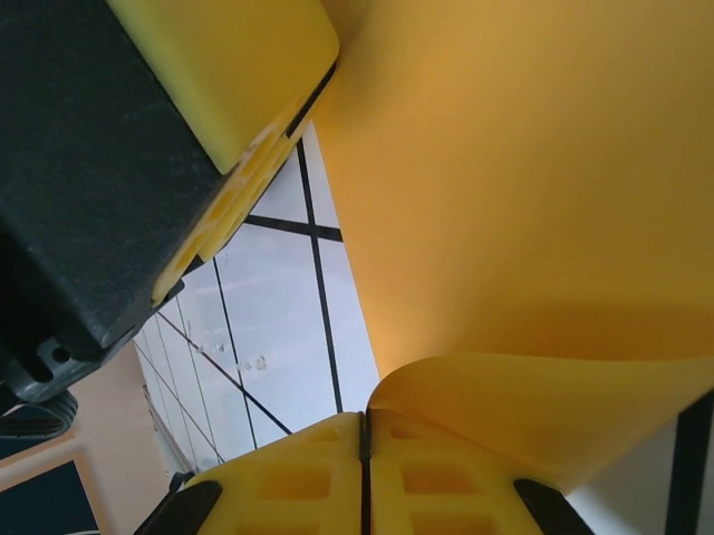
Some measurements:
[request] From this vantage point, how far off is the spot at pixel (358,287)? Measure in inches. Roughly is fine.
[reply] Maybe 5 inches.
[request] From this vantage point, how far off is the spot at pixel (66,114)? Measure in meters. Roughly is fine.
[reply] Its depth is about 0.06 meters.
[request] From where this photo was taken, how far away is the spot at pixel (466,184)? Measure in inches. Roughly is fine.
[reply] Approximately 3 inches.
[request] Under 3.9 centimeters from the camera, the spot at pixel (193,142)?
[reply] no
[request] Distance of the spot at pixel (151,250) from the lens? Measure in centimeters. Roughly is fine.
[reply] It's roughly 7 centimeters from the lens.
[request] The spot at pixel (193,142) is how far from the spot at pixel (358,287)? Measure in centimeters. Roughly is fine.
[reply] roughly 7 centimeters
